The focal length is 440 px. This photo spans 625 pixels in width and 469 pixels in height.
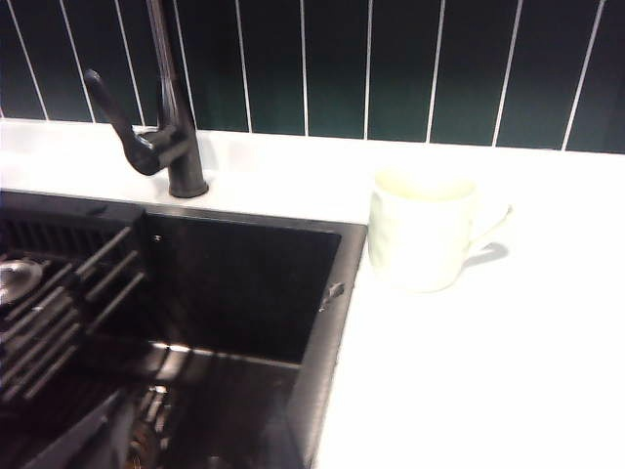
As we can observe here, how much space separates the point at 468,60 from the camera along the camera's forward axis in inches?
19.40

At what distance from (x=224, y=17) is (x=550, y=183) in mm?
433

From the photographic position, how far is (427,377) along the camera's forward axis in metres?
0.31

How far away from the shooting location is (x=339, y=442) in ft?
0.89

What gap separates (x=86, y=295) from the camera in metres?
0.45

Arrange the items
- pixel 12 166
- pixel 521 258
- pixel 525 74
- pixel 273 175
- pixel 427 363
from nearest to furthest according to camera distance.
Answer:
1. pixel 427 363
2. pixel 521 258
3. pixel 525 74
4. pixel 273 175
5. pixel 12 166

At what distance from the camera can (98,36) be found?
57.0 cm

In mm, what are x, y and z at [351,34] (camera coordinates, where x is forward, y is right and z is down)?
(505, 37, -225)

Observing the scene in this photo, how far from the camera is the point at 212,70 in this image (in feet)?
1.85

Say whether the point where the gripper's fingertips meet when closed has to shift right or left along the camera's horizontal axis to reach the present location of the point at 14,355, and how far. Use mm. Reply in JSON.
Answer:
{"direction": "left", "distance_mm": 242}

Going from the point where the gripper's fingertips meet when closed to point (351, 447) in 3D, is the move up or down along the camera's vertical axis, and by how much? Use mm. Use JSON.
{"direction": "down", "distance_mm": 91}

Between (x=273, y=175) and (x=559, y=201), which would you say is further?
(x=273, y=175)

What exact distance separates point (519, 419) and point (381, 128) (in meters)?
0.37

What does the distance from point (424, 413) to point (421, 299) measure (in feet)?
0.38

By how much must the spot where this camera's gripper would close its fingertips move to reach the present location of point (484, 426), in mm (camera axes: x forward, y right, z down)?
(180, 112, 82)

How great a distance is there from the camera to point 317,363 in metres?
0.32

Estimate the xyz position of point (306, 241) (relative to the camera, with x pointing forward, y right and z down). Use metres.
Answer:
(0.485, -0.013, 0.010)

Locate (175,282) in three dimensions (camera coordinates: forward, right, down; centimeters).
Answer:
(55.5, -17.8, 6.2)

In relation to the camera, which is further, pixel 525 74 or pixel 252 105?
pixel 252 105

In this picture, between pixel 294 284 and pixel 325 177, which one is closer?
pixel 294 284

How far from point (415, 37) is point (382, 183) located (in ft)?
0.67

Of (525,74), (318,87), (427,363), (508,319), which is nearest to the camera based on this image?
(427,363)

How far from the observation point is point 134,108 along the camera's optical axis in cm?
61.2

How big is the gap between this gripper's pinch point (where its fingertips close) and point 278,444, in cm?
19.0

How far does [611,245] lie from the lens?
1.461ft

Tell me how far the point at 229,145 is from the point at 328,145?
137 millimetres

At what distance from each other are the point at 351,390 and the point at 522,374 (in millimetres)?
120
